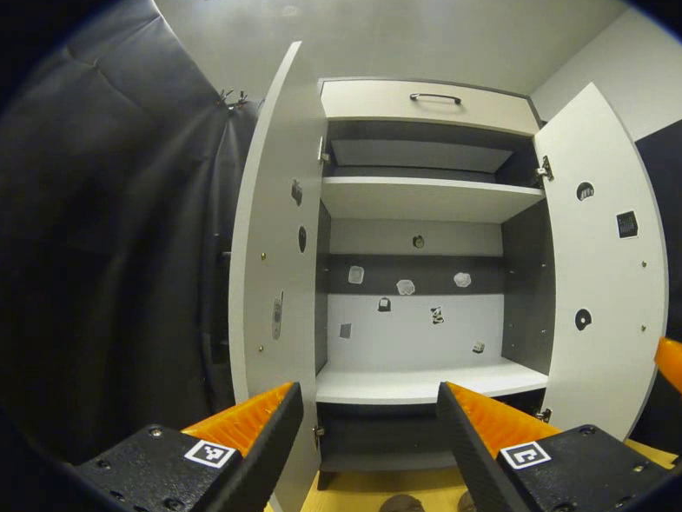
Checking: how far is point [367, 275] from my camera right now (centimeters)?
Roughly 70.1 centimeters
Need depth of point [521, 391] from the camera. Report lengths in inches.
Roughly 14.6 inches
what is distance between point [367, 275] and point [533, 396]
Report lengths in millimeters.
Roughly 518 millimeters
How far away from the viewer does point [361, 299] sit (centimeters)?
Roughly 69.2 centimeters
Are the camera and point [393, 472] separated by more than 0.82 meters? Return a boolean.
False
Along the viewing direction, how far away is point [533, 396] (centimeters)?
Roughly 39.7 centimeters
